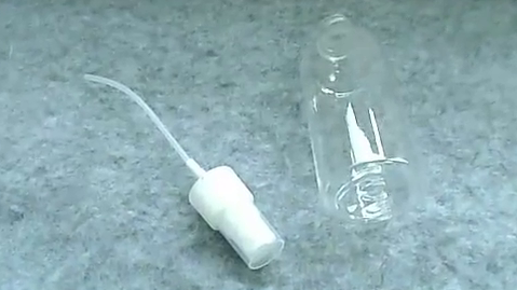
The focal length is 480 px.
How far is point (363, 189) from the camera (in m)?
0.22
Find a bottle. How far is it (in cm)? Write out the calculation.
Location: (364, 162)
Edge pixels: (309, 129), (401, 111)
Span in pixels = √((401 - 309)² + (129 - 111)²) = 94 px
Physical span ≈ 4.8 cm
Distance = focal length · physical span / span in pixels = 480 · 4.8 / 94 = 24.5 cm
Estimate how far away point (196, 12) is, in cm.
29.5
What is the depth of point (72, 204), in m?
0.22
